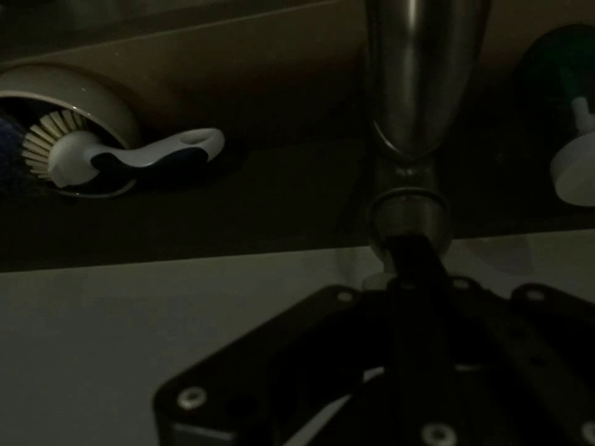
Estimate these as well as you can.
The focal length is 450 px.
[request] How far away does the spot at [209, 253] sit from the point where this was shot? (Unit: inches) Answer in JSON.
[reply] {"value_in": 16.2}
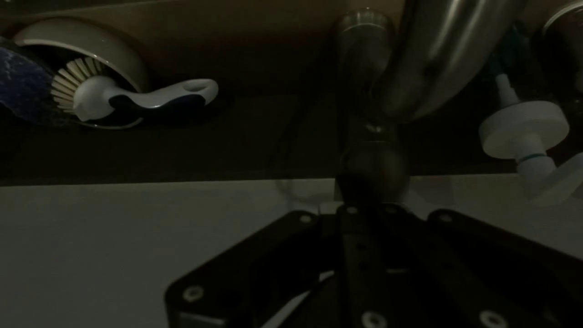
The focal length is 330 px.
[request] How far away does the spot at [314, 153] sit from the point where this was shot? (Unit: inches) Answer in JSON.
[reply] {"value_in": 14.4}
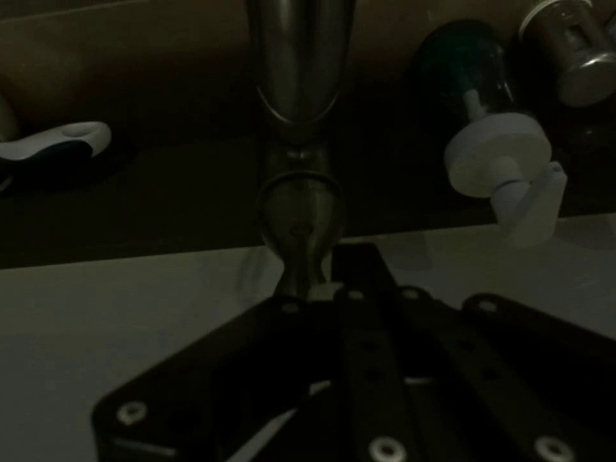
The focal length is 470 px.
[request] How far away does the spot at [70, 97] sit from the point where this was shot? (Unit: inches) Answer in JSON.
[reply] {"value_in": 14.4}
